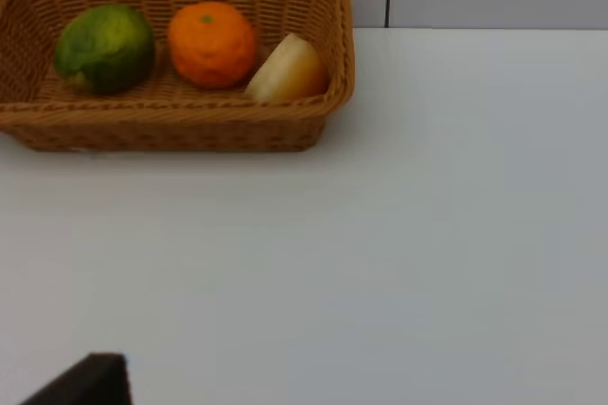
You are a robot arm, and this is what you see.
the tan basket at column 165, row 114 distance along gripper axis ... 366 mm
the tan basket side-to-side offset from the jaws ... 138 mm to the left
